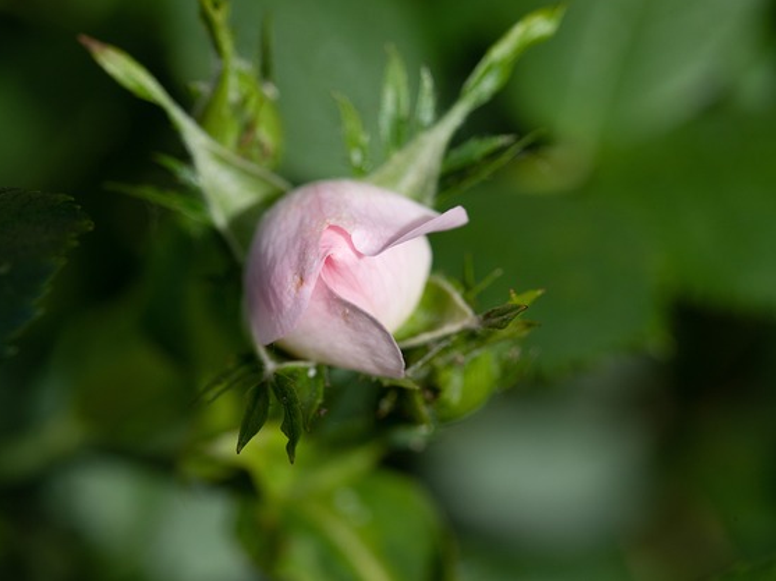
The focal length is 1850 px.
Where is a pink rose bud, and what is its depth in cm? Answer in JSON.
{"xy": [340, 272], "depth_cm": 17.6}
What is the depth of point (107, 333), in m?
0.256
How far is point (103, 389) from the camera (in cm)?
25.2
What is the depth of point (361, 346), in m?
0.175
